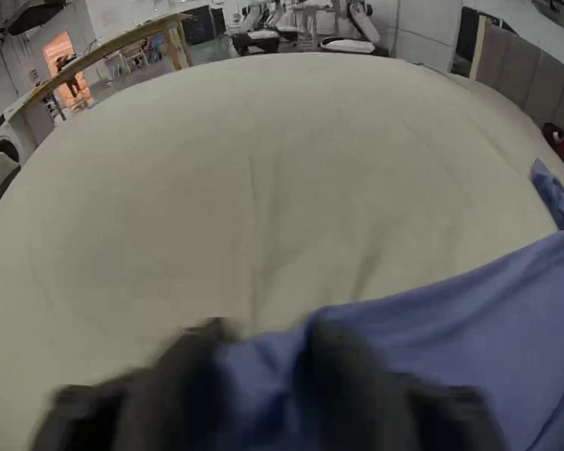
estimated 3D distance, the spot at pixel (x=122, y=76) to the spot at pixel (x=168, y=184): 696.3cm.
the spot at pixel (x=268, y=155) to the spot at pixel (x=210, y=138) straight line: 8.7cm.
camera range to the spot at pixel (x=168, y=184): 19.0cm.
